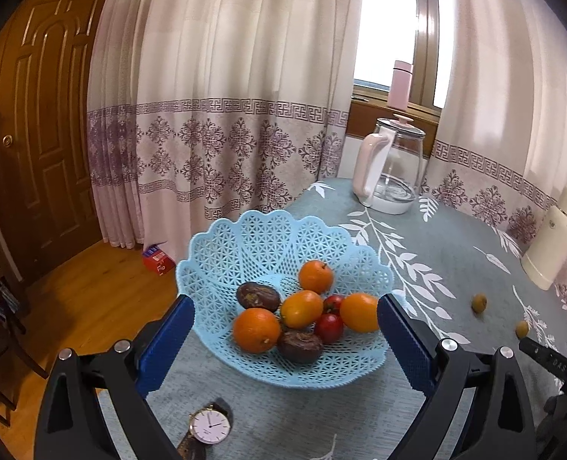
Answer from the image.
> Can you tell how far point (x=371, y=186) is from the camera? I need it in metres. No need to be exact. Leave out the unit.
0.45
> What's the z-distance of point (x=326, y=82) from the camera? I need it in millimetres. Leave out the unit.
551
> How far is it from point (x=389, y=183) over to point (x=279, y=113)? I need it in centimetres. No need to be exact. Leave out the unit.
39
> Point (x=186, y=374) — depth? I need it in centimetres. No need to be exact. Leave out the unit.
16
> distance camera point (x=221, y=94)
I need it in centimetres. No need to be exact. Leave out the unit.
64
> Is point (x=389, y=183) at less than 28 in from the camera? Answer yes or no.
yes
